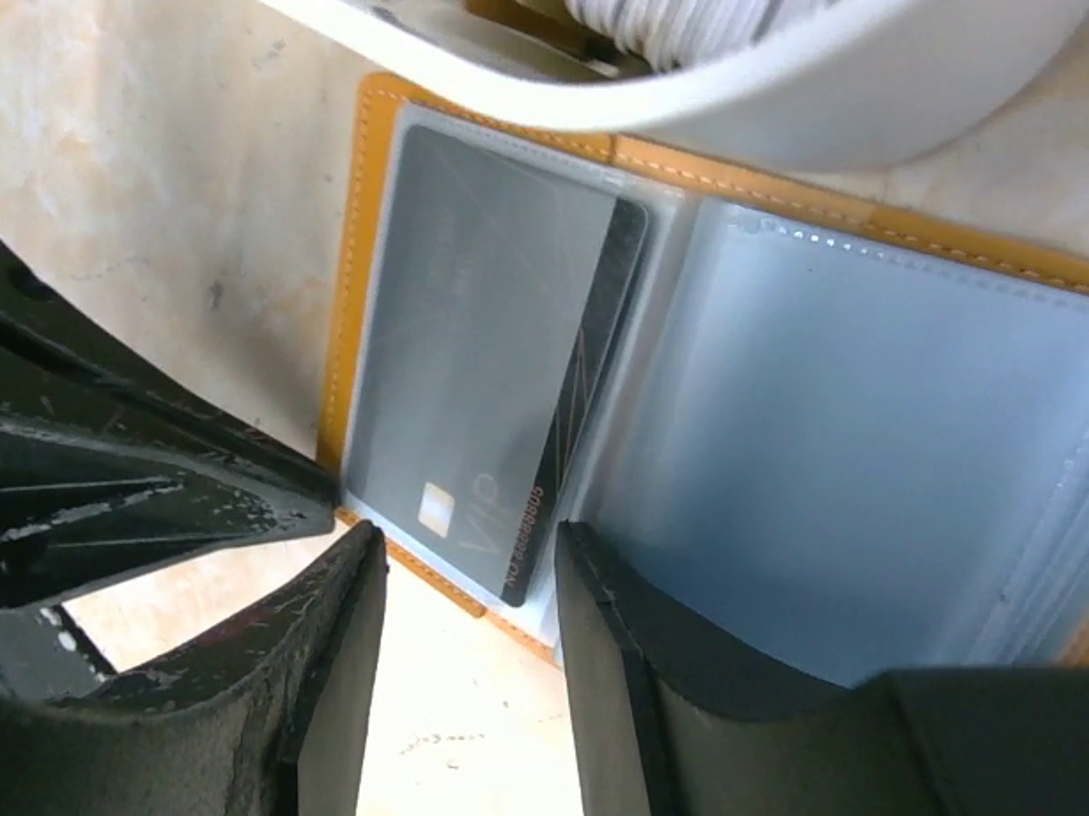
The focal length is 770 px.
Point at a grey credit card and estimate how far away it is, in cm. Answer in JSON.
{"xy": [512, 246], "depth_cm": 14.4}
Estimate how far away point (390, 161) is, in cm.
15.9
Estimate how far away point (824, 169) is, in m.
0.110
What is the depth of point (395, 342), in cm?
16.6
